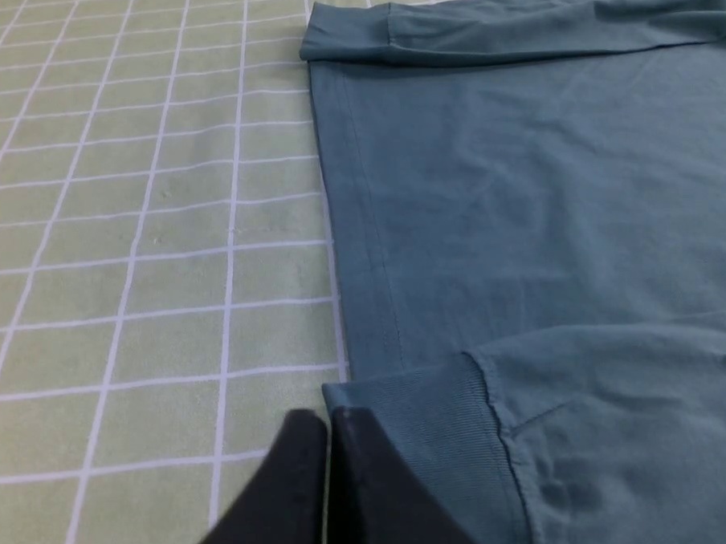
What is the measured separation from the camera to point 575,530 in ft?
0.755

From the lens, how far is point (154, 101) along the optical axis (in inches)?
18.05

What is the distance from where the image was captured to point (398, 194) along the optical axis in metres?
0.368

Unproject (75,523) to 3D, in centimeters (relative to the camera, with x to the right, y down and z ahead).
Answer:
(-9.6, 8.4, 23.7)

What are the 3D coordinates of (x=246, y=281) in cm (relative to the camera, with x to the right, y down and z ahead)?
(-5.2, 0.4, 32.4)

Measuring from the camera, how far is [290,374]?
28.2 cm

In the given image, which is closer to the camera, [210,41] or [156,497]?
[156,497]

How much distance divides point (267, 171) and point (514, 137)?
13.6 cm

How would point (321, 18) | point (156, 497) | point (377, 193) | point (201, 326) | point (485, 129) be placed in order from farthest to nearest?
point (321, 18) > point (485, 129) > point (377, 193) > point (201, 326) > point (156, 497)

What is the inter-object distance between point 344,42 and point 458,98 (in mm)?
97

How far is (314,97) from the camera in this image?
44.9 centimetres

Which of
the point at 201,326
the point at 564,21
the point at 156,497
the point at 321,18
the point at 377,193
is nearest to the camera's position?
the point at 156,497

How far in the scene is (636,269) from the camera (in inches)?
12.54

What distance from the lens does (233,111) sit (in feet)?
1.449

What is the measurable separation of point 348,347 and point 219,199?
0.126 metres

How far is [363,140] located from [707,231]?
17.8 centimetres

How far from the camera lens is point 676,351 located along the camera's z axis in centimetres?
28.4

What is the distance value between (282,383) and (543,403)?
97 mm

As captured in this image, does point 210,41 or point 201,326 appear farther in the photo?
point 210,41

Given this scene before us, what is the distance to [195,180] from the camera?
386 mm

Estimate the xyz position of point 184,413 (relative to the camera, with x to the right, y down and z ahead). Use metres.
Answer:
(-0.067, 0.054, 0.270)

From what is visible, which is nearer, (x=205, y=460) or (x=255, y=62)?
(x=205, y=460)

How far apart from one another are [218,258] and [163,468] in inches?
4.49
